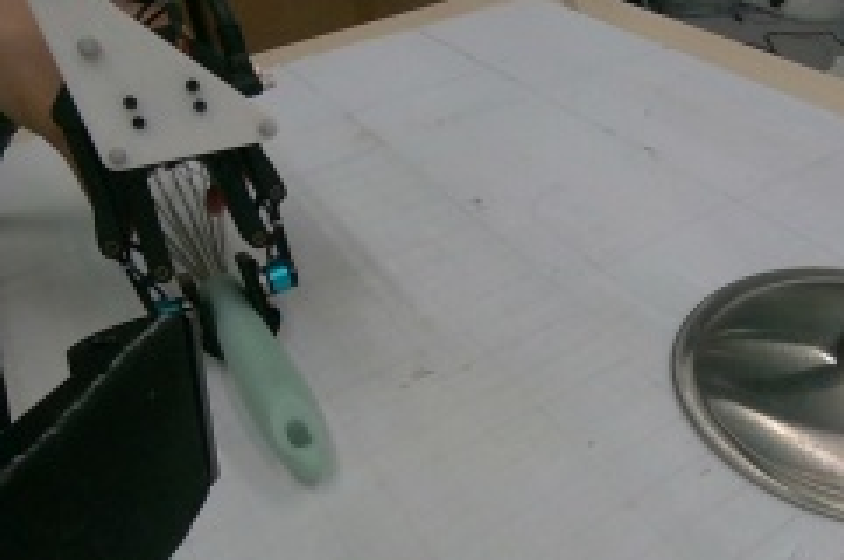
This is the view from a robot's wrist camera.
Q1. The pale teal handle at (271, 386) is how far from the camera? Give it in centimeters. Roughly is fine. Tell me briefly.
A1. Somewhere near 31 centimeters.

